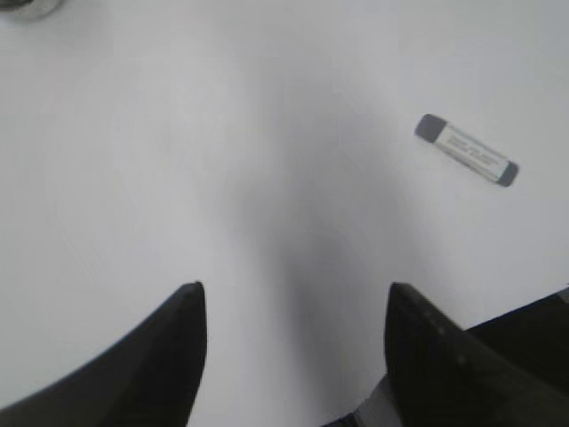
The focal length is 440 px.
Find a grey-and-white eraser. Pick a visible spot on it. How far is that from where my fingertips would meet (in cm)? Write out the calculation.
Where the fingertips would meet: pixel (293, 312), depth ≈ 12.0 cm
Grey-and-white eraser: pixel (486, 162), depth ≈ 26.8 cm
Ahead = object depth − fingertip depth = 26.8 − 12.0 = 14.8 cm
Right of the fingertips ≈ 12.1 cm
Down from the fingertips ≈ -5.3 cm
Distance = √(ahead² + right² + down²) = √(14.8² + 12.1² + (-5.3)²) = 19.8 cm
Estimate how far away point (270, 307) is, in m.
0.284
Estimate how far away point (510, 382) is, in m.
0.073
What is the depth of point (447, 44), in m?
0.269
